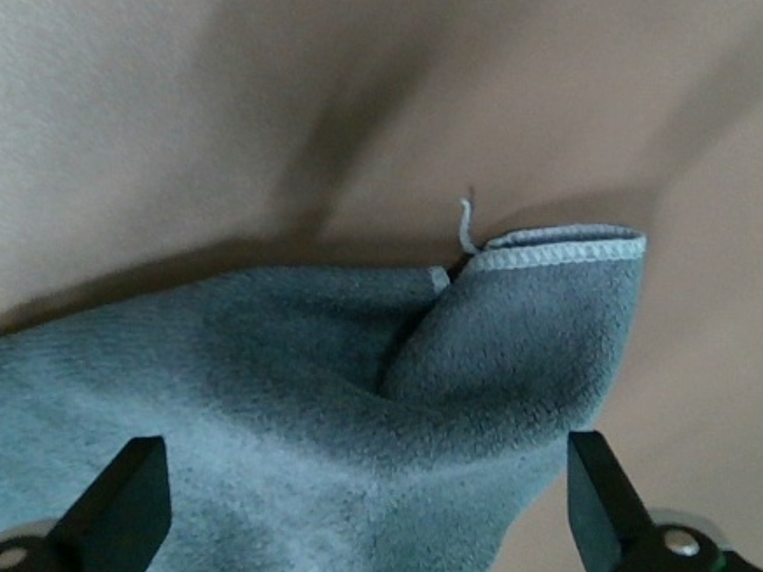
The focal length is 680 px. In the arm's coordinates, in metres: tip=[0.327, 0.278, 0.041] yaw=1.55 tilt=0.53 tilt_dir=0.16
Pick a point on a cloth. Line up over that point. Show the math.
Cloth: pixel (361, 474)
Spot straight below the gripper: (368, 418)
Gap right in the image ~ -0.003 m
Gap up in the image ~ -0.012 m
Image right, in the arm's axes = (cos(yaw), sin(yaw)) = (cos(1.55), sin(1.55)) = (0.021, 1.000)
Image up, in the arm's axes = (-sin(yaw), cos(yaw)) = (-1.000, 0.021)
Move = gap right * image right + gap up * image up = -0.003 * (0.021, 1.000) + (-0.012) * (-1.000, 0.021) = (0.012, -0.003) m
Goal = tip + move = (0.327, 0.278) + (0.012, -0.003) = (0.339, 0.275) m
Distance to move = sqrt(0.012**2 + (-0.003)**2) = 0.012 m
Lined up before the move (within 0.02 m)? 0.012 < 0.02, so yes
